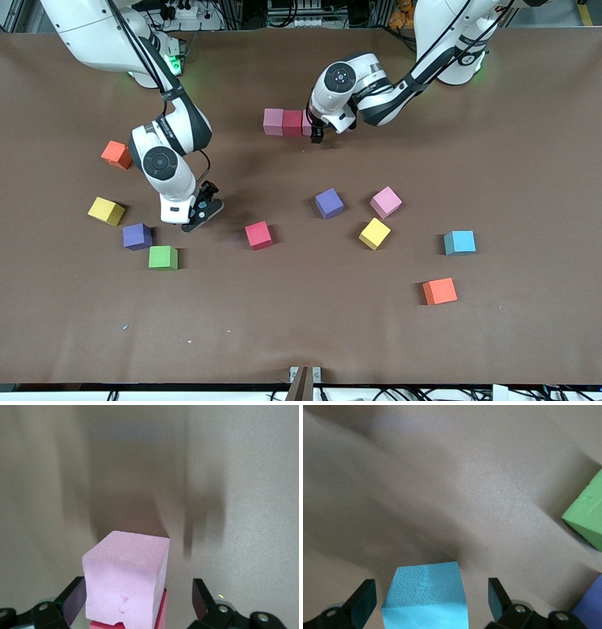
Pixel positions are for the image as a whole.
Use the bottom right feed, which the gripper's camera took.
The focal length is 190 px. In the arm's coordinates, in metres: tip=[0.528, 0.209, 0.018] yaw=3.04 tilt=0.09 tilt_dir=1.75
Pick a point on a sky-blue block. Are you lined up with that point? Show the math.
Sky-blue block: pixel (424, 596)
Where the gripper would land: (432, 580)
Gap right in the image ≈ -0.004 m
Gap up in the image ≈ 0.005 m (measured in the arm's xy plane; from this camera angle, the point appears below the landing spot)
Image right, in the arm's axes = (cos(yaw), sin(yaw)) = (cos(3.04), sin(3.04)) = (-0.995, 0.101)
Image up, in the arm's axes = (-sin(yaw), cos(yaw)) = (-0.101, -0.995)
Move = gap right × image right + gap up × image up = -0.004 × (-0.995, 0.101) + 0.005 × (-0.101, -0.995) = (0.003, -0.005) m
Target = tip + move = (0.528, 0.209) + (0.003, -0.005) = (0.531, 0.204) m
Length of the move = √(0.003² + (-0.005)²) = 0.006 m
Lined up (within 0.02 m)? 0.006 < 0.02, so yes
